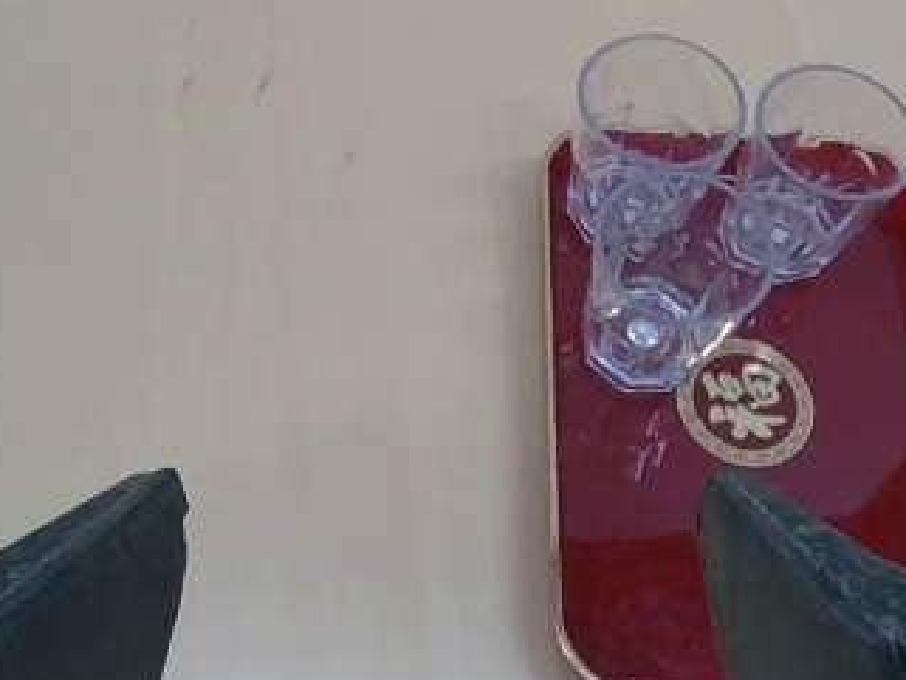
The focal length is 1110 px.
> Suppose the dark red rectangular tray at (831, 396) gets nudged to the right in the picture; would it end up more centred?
No
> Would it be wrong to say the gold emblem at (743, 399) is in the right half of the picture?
No
